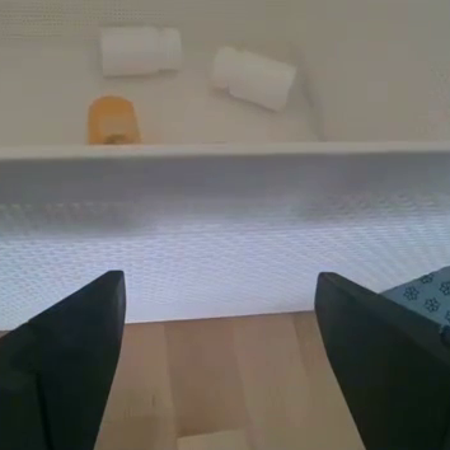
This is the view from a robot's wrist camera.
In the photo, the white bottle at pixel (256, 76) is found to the right of the gripper.
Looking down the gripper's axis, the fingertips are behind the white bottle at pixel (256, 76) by 29 cm.
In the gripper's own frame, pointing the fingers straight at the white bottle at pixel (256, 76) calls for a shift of 5 cm to the right and 5 cm up.
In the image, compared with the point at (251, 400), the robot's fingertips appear higher.
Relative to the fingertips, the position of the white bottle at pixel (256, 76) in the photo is higher.
